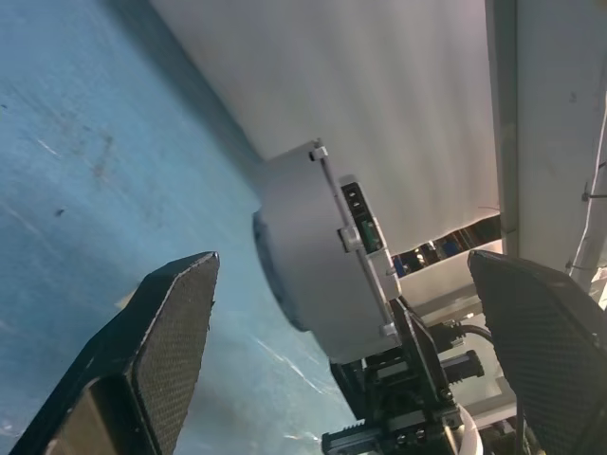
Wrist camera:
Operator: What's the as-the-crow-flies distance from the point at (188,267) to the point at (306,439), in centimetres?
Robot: 34.1 cm
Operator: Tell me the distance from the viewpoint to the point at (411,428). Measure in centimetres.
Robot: 17.6 cm
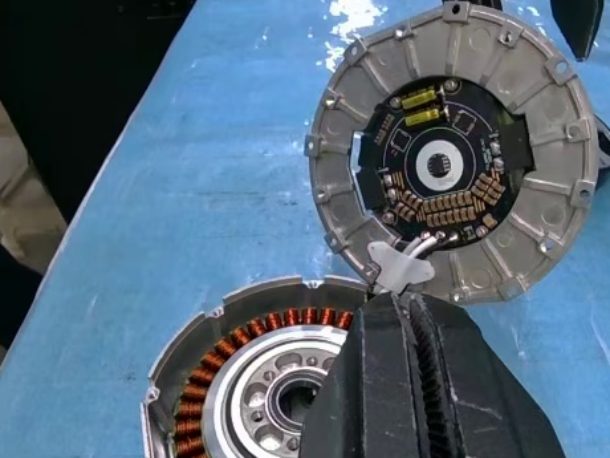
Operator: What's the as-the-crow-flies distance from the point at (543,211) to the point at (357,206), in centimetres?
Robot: 6.1 cm
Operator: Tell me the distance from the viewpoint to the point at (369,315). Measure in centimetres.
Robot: 8.4 cm
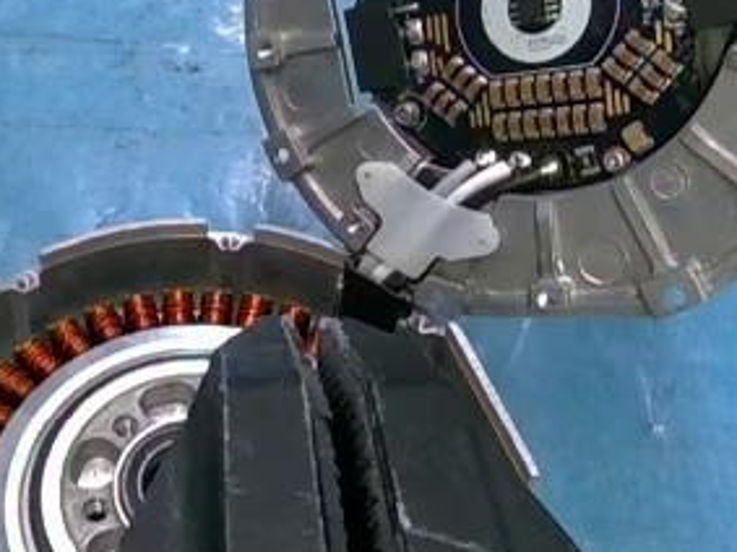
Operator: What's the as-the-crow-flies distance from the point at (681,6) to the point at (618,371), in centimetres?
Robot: 8.3 cm
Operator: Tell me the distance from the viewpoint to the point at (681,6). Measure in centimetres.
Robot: 14.7 cm
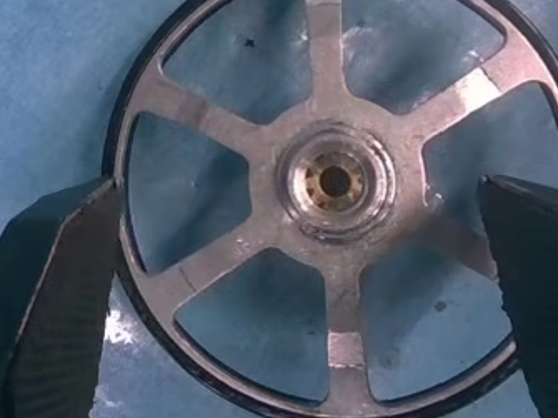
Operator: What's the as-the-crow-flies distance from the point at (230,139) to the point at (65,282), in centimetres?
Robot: 4.7 cm
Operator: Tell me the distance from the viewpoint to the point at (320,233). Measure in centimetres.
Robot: 11.2 cm
